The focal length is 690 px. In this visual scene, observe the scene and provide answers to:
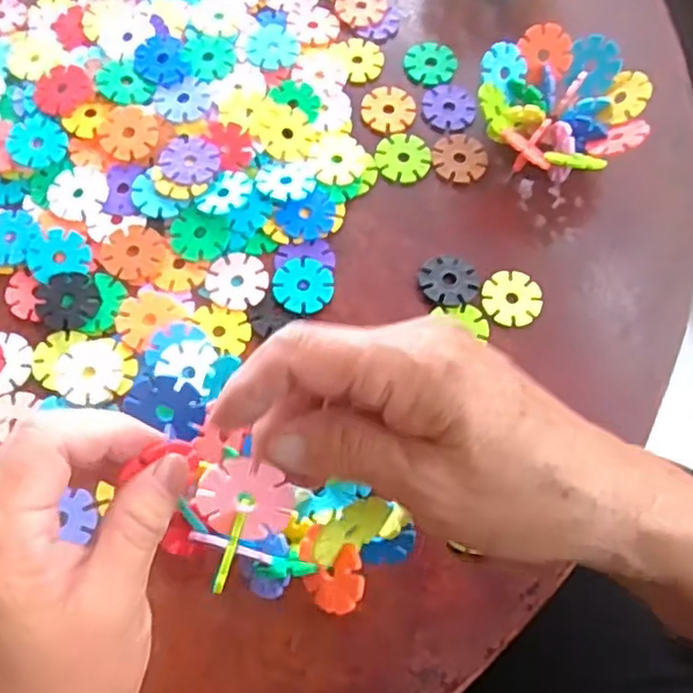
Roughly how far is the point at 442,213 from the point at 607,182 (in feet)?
0.348

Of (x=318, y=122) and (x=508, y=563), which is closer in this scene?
(x=508, y=563)

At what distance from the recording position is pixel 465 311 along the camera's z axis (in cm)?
36.1

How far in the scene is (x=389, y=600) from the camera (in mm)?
313

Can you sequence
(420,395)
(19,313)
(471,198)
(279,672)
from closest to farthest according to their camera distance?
(420,395) < (279,672) < (19,313) < (471,198)

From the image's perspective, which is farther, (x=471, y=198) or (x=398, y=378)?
(x=471, y=198)

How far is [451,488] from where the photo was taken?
0.191m

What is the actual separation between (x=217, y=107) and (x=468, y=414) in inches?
10.83

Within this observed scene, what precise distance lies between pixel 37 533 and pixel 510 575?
0.206m

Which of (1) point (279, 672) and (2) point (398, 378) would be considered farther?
(1) point (279, 672)

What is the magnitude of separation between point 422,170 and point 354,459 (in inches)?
9.15

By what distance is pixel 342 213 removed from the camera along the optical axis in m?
0.379

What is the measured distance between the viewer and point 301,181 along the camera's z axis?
0.378m

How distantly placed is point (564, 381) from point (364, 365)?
190mm

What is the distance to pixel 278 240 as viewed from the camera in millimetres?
371

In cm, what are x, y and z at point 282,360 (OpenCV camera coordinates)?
(-1.9, 0.4, 20.5)

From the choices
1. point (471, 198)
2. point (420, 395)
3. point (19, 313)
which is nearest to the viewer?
point (420, 395)

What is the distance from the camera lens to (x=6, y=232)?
14.37 inches

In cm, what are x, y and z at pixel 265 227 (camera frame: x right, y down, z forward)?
(-4.3, -6.4, 37.2)

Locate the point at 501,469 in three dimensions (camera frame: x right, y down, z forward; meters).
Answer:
(0.042, 0.034, 0.188)

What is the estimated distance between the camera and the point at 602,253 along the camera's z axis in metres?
0.386

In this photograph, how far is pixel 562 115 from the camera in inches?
15.06
